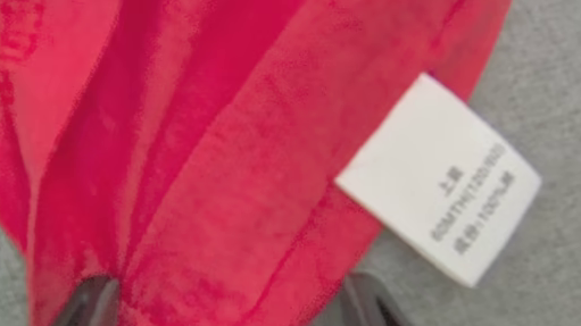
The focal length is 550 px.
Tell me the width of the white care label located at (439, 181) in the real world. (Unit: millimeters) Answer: 36 millimetres.
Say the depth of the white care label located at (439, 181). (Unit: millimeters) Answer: 112 millimetres.
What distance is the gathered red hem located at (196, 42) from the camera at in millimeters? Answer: 109 millimetres.
